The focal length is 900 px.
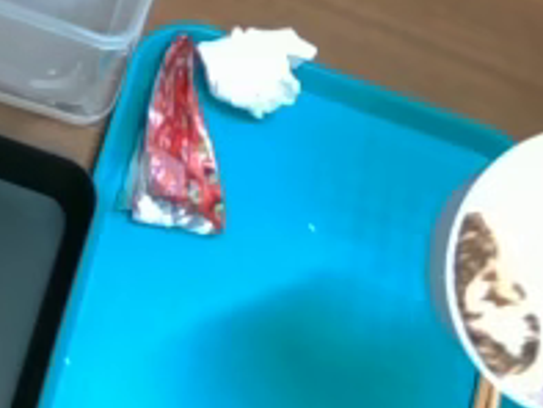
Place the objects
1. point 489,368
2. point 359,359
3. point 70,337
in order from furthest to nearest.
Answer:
1. point 359,359
2. point 70,337
3. point 489,368

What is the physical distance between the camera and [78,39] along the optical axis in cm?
47.7

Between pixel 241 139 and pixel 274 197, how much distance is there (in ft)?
0.15

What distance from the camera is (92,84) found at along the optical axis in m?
0.55

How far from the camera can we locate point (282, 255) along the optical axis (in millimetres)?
592

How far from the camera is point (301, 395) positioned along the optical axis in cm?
56.2

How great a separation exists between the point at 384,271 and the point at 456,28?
0.22 metres

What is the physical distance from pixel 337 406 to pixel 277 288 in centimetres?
7.9

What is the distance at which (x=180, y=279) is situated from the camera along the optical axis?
557 millimetres

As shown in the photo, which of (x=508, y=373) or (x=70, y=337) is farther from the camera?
(x=70, y=337)

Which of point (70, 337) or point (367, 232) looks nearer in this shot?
point (70, 337)

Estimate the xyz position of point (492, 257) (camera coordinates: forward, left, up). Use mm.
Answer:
(460, -99, -25)

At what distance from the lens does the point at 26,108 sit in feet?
1.83

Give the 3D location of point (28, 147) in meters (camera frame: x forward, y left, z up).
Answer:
(0.512, 0.142, 0.033)

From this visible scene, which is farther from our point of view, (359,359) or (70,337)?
(359,359)

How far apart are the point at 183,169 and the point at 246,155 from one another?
58 mm

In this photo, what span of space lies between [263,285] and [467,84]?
24.1cm

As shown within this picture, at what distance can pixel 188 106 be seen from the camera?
58.0cm

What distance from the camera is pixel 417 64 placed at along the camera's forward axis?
697 mm

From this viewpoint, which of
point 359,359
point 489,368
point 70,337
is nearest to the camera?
point 489,368

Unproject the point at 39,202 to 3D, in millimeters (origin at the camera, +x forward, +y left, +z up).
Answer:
(537, 142, 0)

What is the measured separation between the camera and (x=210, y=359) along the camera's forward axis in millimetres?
546

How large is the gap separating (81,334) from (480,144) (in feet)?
1.06
